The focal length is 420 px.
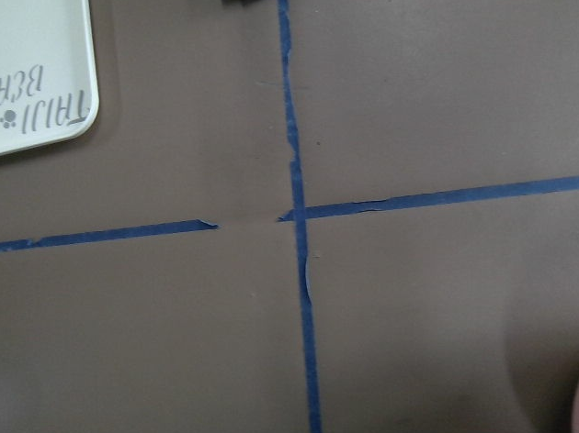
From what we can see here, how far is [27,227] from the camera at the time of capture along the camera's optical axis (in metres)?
0.419

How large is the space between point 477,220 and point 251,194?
0.184 meters

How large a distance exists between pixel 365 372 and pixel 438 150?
187 millimetres

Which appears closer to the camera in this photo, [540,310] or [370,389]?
[540,310]

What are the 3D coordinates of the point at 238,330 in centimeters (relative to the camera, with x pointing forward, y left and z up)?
(36.6, 4.4, -9.9)

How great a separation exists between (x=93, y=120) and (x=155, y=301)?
180 mm

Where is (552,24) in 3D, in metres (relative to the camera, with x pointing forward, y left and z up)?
(0.321, -0.200, 0.147)

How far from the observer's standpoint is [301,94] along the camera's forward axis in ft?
1.191

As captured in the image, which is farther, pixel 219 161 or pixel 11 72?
pixel 11 72

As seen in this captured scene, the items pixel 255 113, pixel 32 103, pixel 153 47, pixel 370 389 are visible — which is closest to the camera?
pixel 370 389

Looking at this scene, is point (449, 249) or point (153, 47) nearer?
point (449, 249)

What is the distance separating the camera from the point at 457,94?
33.4cm

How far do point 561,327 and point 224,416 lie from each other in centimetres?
27.6

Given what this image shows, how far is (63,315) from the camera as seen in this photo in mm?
405

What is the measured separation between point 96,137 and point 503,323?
1.275ft

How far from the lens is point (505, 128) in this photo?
0.325 meters

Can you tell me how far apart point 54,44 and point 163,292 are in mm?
270

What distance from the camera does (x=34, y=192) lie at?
41.9 centimetres

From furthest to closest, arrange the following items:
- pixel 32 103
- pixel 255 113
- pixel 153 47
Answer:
pixel 32 103
pixel 153 47
pixel 255 113

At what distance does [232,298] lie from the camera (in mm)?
369

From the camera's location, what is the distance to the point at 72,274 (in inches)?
15.96

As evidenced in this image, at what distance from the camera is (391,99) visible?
1.134 ft

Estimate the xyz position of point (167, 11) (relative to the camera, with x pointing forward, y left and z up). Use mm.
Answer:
(396, 113, 191)
